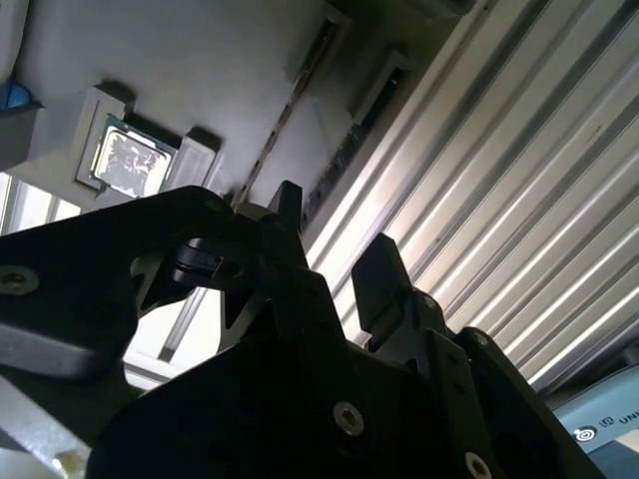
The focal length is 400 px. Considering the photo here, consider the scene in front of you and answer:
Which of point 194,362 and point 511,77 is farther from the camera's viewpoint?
point 194,362

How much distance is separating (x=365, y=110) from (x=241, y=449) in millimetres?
155

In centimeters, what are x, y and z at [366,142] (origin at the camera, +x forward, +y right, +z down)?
(20.4, 2.5, -5.0)

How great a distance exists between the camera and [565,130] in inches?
8.40

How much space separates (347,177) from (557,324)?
0.194 metres

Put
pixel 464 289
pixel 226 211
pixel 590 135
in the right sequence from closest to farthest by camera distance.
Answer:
1. pixel 226 211
2. pixel 590 135
3. pixel 464 289

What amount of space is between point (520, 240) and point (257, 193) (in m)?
0.166

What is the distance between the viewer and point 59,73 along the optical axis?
0.189m

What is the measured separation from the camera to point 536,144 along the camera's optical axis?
0.217 m

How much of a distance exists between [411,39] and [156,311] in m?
0.230

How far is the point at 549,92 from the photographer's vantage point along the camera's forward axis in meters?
0.204

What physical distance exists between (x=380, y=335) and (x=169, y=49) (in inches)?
6.40

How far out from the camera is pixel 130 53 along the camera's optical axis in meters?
0.186

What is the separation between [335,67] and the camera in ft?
0.621

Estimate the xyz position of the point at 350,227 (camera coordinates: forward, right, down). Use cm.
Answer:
(24.1, 2.0, -0.7)

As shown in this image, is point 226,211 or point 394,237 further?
point 394,237

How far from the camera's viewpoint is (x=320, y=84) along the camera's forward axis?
19.2 cm

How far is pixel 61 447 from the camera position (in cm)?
5.8

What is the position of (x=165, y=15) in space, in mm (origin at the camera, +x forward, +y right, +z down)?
(178, -70, -102)

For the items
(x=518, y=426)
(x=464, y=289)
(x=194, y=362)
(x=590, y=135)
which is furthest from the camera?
(x=194, y=362)

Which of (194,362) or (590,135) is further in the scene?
(194,362)

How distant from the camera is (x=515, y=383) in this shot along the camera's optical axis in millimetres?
97

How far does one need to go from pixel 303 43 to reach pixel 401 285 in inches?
4.94
